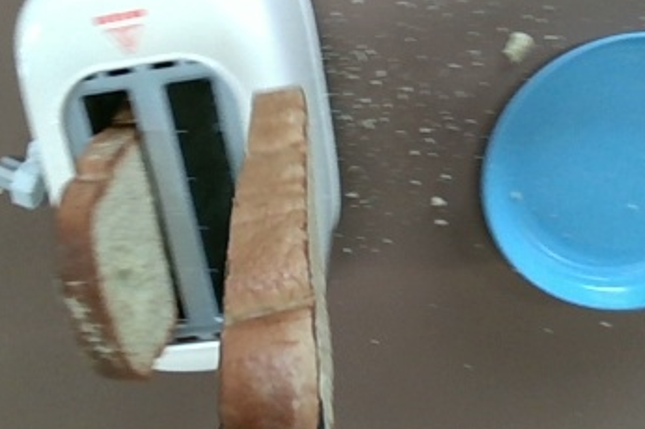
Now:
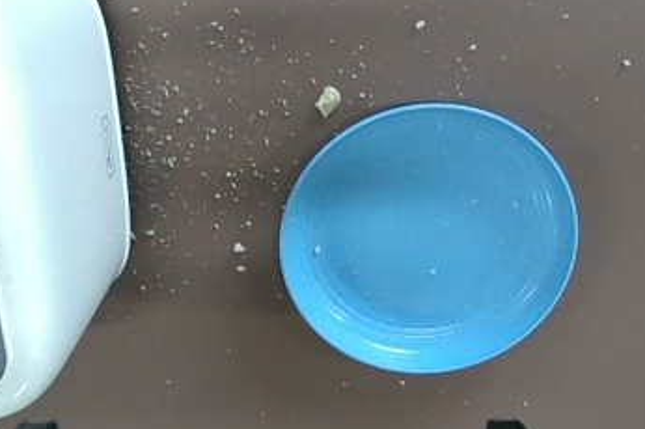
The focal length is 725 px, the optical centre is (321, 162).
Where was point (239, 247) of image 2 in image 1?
[438, 200]
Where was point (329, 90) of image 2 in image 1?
[517, 36]
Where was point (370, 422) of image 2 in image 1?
[575, 368]
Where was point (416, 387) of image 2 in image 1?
[620, 327]
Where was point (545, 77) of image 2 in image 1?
out of view
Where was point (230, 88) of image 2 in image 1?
[422, 45]
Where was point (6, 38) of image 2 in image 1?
out of view
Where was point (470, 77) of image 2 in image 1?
out of view
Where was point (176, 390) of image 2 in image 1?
[383, 349]
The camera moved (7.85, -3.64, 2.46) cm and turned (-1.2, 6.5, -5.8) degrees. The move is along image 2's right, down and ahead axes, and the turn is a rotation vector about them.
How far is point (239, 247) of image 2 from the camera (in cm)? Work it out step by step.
Same point in image 1: (438, 200)
Lens distortion: small
With the camera's turn undone = (438, 200) rotated by (1.2, -6.5, 5.8) degrees = (351, 192)
Parallax in x = 351 - 239 = 112 px
Pixels from centre = 351 - 321 = 30 px
Depth = (focal length × move right - pixels from centre × move ahead) / parallax = (725 × 7.85 - 30 × 2.46) / 112 = (5691.25 - 73.8) / 112 = 5617.45 / 112 = 50.2 cm
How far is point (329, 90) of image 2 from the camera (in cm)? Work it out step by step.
Same point in image 1: (517, 36)
Lens distortion: small
With the camera's turn undone = (517, 36) rotated by (1.2, -6.5, 5.8) degrees = (444, 40)
Parallax in x = 444 - 329 = 115 px
Pixels from centre = 444 - 321 = 123 px
Depth = (focal length × move right - pixels from centre × move ahead) / parallax = (725 × 7.85 - 123 × 2.46) / 115 = (5691.25 - 302.58) / 115 = 5388.67 / 115 = 46.9 cm
